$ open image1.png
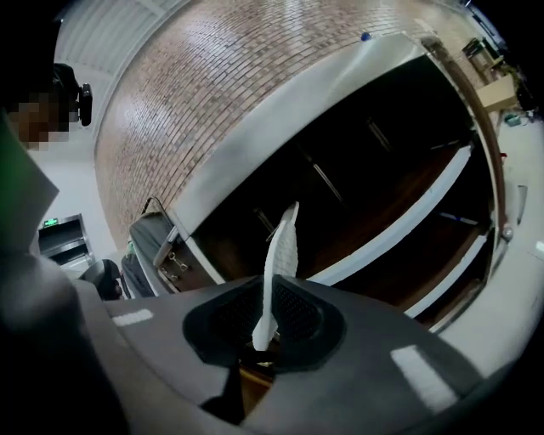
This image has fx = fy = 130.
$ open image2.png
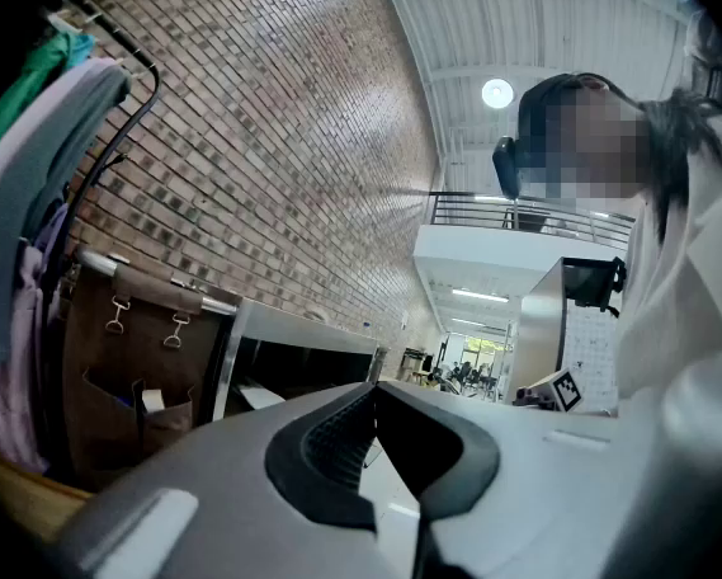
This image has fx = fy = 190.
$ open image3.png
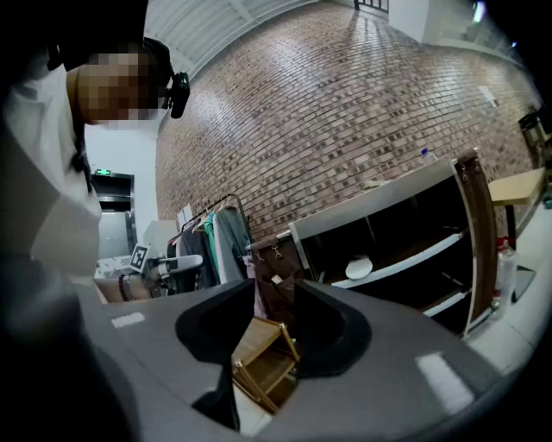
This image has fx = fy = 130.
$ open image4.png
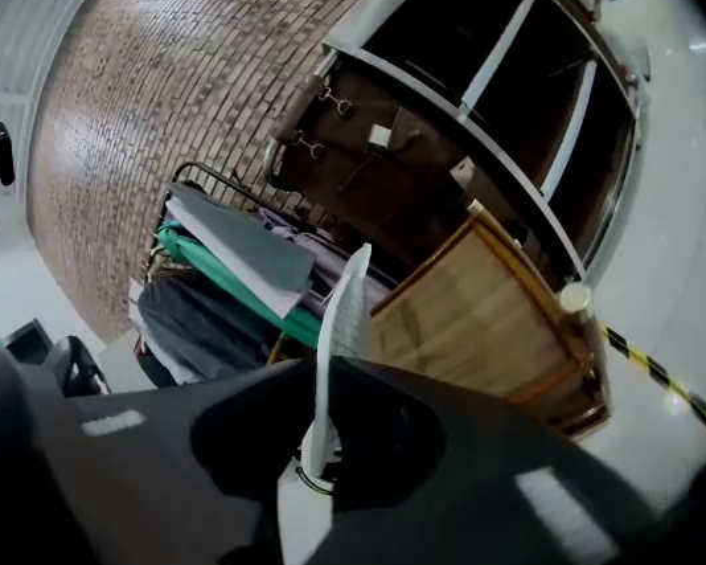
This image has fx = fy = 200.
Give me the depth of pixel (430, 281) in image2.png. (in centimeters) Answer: 370.1 cm from the camera.
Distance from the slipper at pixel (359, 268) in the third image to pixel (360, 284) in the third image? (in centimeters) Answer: The distance is about 7.7 cm.
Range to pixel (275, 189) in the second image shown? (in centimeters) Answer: Looks like 85.3 cm.
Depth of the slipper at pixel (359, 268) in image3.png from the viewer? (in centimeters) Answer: The depth is 47.7 cm.
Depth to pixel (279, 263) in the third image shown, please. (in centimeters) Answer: Around 58.7 cm.
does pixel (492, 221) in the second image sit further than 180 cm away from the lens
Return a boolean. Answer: true
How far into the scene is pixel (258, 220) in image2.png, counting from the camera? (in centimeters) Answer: It's about 81.4 cm away.
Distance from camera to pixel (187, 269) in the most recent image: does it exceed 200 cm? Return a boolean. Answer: false
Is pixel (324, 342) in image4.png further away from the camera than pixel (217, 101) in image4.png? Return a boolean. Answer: false
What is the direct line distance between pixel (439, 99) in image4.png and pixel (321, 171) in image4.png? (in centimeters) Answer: Roughly 27.7 cm in a straight line.
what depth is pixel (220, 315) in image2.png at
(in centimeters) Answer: Approximately 33.3 cm.
